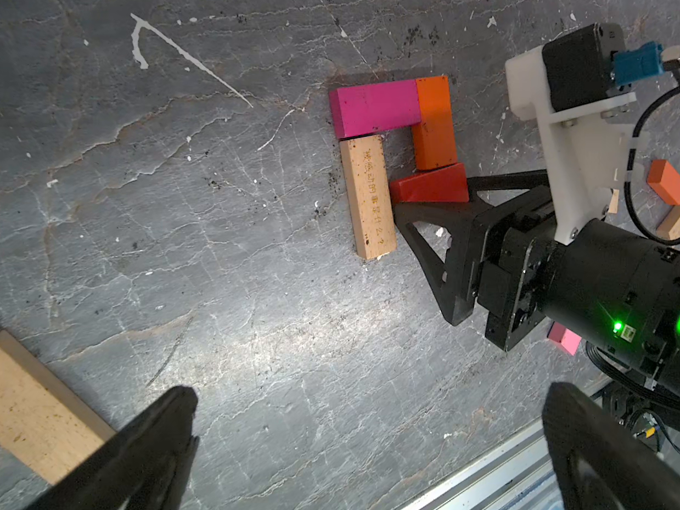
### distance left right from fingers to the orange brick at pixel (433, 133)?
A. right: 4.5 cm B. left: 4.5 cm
A. right: 4.5 cm

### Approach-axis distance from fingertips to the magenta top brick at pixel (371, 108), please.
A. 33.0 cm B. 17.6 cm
B. 17.6 cm

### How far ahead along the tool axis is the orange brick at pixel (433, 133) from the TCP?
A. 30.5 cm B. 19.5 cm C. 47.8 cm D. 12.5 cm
B. 19.5 cm

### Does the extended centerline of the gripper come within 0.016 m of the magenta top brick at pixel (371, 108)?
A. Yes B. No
B. No

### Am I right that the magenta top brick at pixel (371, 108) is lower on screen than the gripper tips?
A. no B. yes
A. no

